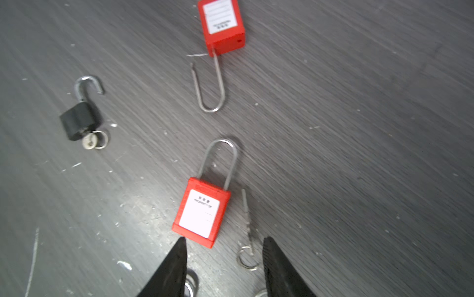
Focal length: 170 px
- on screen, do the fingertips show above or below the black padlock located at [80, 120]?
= below
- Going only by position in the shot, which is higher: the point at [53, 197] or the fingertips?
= the point at [53, 197]
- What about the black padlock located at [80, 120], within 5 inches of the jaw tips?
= no
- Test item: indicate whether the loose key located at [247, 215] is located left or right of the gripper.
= right
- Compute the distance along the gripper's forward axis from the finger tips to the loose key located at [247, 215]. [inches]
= 2.0
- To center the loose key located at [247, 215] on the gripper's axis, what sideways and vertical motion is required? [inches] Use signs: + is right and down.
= 0.8, 1.3
